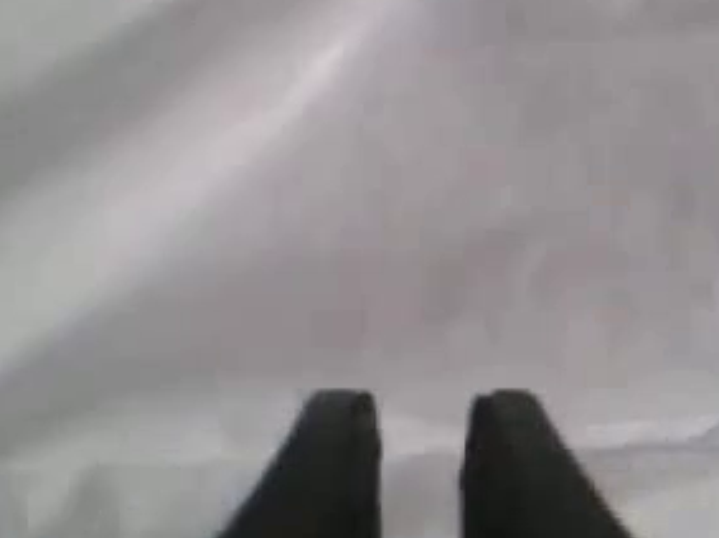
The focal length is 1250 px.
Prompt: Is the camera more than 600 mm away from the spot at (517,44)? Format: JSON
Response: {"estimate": false}

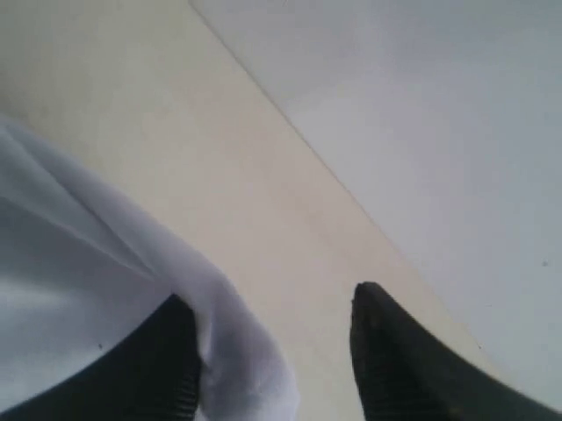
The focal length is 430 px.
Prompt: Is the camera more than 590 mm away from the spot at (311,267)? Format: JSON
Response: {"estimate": false}

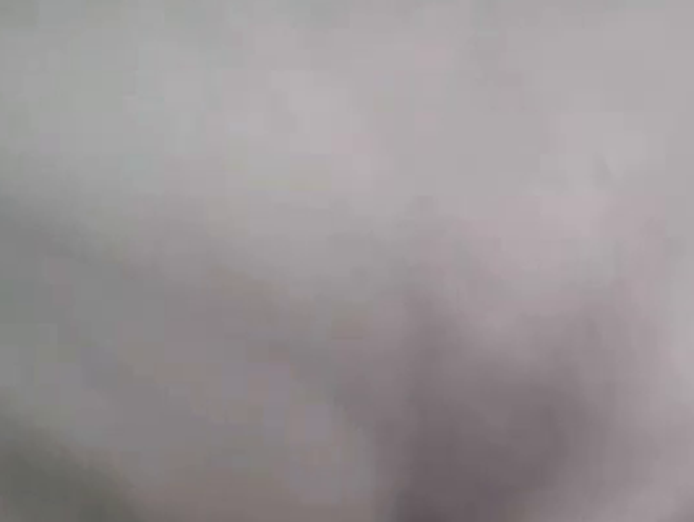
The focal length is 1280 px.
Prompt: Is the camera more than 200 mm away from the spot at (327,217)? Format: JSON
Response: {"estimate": false}

